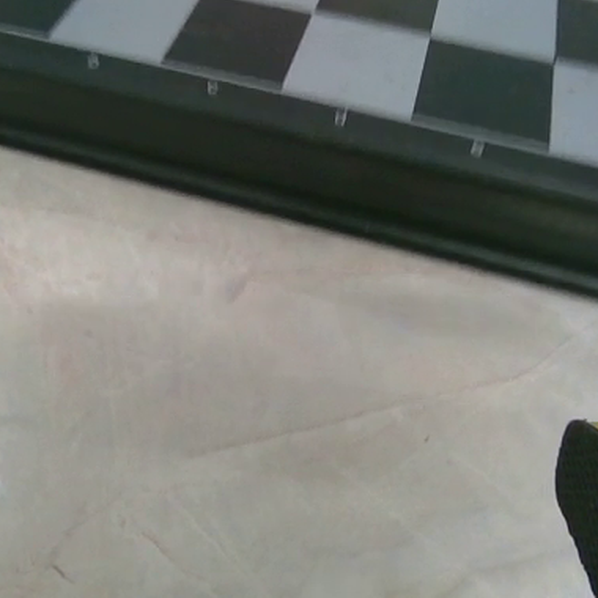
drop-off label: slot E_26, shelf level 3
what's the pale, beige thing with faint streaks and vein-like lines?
it's a flat surface with a marble look, probably a tabletop.
How deep is the chessboard at pixel column 384, row 16 relative to the fingertips, in the gripper's pointing direction? (in cm)
15.0 centimeters
how much sideways and how much vertical for the gripper to target the chessboard at pixel column 384, row 16
(in cm)
4.5 centimeters right, 4.3 centimeters up
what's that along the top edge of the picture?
it looks like a chessboard, or part of one, with a dark border.
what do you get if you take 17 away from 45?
45 minus 17 is 28.
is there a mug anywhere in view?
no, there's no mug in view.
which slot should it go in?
slot E_26
